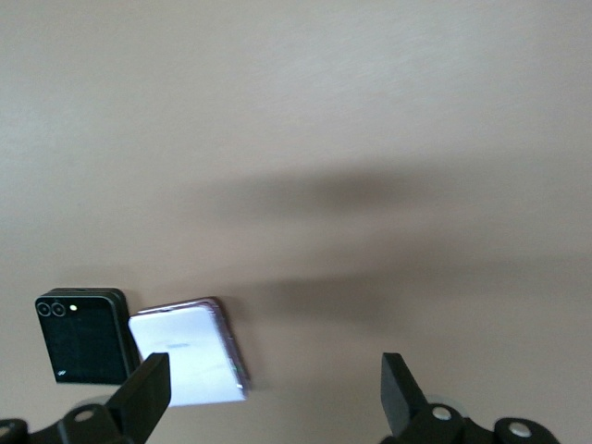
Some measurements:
closest to fingertips between the lavender-white phone @ (188, 350) and the small black phone @ (83, 335): the lavender-white phone
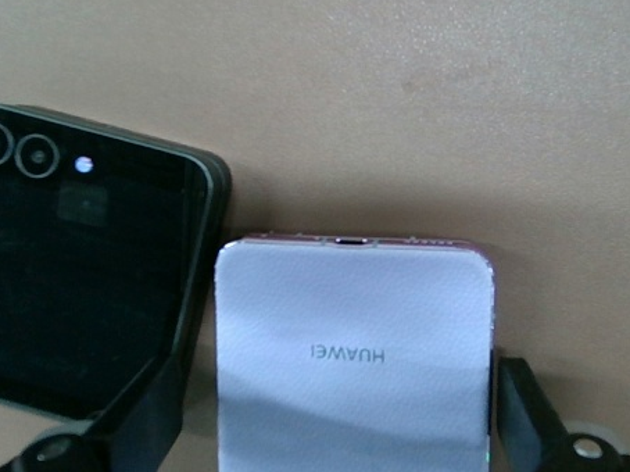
closest to fingertips between the lavender phone @ (355, 363) and the small black phone @ (65, 258): the lavender phone
